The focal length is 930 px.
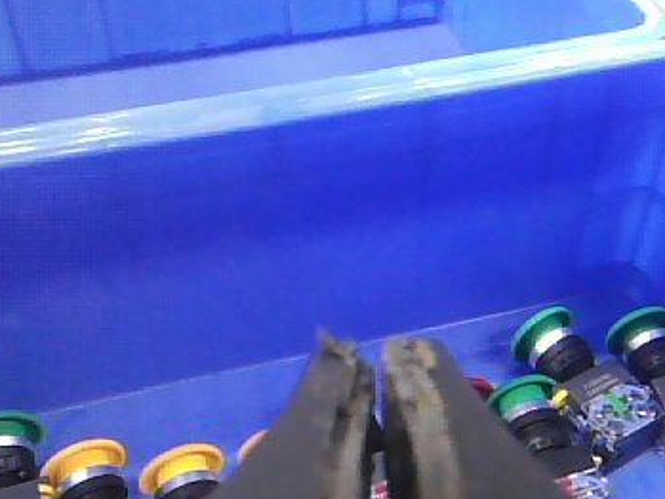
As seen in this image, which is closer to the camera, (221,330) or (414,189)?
(414,189)

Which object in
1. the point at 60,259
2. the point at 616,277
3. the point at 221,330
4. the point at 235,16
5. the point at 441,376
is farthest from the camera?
the point at 235,16

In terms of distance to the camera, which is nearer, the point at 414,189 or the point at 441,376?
the point at 441,376

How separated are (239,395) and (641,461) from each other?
0.664 ft

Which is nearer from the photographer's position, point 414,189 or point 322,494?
point 322,494

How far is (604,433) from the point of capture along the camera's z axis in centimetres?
43.8

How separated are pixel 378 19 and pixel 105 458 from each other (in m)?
0.440

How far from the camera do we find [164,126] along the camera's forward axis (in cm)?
40.0

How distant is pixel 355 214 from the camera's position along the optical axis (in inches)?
17.63

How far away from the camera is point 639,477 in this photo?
0.450 m

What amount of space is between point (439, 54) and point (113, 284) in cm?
37.4

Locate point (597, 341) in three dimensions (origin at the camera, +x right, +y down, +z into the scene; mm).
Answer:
(141, 49, 498)

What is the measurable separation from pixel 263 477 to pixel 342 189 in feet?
1.137

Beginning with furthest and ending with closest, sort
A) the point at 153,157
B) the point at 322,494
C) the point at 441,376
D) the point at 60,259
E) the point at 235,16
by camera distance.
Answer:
the point at 235,16, the point at 60,259, the point at 153,157, the point at 441,376, the point at 322,494

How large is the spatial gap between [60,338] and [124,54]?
330mm

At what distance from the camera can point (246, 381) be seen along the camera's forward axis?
1.633 feet

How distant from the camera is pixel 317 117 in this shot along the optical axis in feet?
1.326

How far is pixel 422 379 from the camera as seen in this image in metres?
0.113

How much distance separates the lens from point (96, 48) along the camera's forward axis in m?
0.713

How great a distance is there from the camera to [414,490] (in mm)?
97

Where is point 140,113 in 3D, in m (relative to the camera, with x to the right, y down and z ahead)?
(-0.084, -0.059, 0.408)

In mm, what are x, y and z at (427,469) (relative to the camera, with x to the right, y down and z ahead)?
(9, 21, 92)

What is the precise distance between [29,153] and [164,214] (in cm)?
6.3
